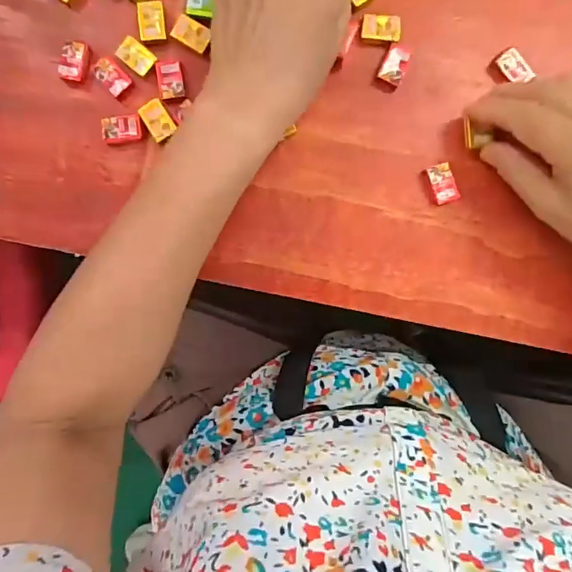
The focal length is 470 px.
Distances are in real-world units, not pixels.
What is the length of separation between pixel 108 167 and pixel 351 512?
0.26 metres

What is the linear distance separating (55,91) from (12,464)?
9.18 inches

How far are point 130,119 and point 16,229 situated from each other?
10.9 cm

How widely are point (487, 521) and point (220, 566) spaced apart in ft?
0.43

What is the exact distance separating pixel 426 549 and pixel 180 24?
12.95 inches

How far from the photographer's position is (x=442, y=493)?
245 millimetres

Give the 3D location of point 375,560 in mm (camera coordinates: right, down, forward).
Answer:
(36, 110, 201)

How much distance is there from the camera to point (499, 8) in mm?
307

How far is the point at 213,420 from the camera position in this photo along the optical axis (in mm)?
378

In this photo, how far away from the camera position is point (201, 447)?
0.37m

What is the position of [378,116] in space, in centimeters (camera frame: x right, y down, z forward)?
(6.3, -11.7, 31.2)

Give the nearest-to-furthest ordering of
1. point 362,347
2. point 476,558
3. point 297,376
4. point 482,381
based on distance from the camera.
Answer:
point 476,558 < point 297,376 < point 362,347 < point 482,381

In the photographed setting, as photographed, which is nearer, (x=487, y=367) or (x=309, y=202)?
(x=309, y=202)

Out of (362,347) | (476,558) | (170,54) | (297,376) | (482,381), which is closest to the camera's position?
(476,558)

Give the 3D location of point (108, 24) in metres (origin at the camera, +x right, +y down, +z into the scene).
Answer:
(-0.120, -0.178, 0.303)

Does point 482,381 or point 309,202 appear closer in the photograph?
point 309,202

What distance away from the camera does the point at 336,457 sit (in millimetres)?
258

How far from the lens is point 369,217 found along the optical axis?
1.037 feet

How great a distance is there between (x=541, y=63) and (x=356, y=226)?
0.545 ft

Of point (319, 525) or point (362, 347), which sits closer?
point (319, 525)

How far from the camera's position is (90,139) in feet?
1.03

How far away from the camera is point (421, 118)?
312 millimetres

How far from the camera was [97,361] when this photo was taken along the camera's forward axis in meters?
0.25
